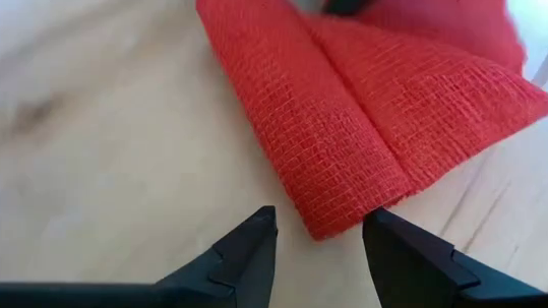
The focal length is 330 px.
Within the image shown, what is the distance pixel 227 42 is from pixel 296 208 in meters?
0.072

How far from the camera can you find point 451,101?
0.396ft

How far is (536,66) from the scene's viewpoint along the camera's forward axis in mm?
179

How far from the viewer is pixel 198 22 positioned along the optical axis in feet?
0.522

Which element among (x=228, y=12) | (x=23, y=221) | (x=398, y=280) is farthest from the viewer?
(x=228, y=12)

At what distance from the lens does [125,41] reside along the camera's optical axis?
149 millimetres

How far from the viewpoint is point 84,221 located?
0.115 meters

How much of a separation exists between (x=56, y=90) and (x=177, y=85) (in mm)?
47

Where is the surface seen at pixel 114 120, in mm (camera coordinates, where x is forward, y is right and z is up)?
(133, -64, 13)

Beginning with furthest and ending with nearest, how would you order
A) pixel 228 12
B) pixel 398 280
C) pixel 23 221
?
pixel 228 12, pixel 23 221, pixel 398 280

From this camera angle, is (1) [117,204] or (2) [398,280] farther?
(1) [117,204]

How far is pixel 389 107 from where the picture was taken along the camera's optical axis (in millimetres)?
123

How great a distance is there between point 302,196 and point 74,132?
9.1 cm

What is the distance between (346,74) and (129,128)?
0.290 ft

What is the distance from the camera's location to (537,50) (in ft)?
0.604

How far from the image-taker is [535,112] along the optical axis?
0.391ft

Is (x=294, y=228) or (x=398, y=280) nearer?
(x=398, y=280)

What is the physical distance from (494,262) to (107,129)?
164mm

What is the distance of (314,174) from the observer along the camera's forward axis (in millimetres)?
115

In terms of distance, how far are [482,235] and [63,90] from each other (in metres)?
0.182

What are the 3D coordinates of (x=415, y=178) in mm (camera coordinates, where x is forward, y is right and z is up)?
(114, 50, -9)

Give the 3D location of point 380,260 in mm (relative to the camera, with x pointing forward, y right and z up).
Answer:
(86, 28, -28)
